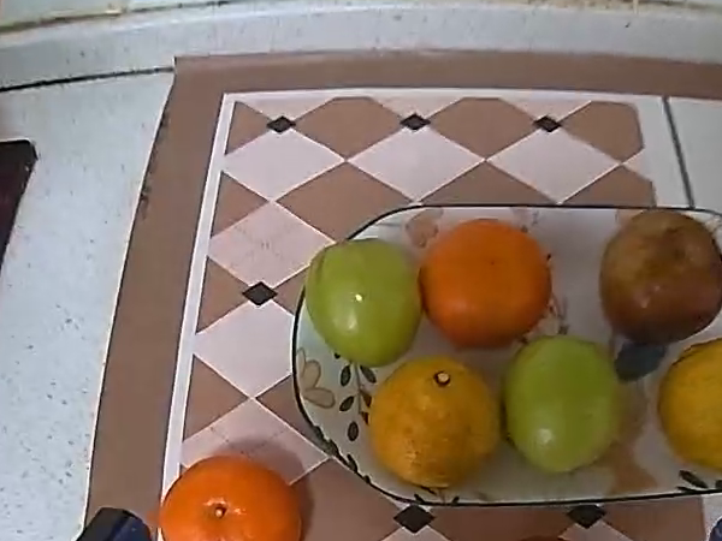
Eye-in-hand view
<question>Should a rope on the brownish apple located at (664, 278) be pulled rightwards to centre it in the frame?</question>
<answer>No</answer>
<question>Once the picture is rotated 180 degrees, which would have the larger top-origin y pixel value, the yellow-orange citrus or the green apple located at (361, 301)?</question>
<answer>The green apple</answer>
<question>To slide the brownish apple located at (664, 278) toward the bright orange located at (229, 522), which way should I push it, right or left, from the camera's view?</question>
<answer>Left</answer>
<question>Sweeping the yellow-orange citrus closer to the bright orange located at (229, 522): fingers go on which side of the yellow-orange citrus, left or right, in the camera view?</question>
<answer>Right</answer>
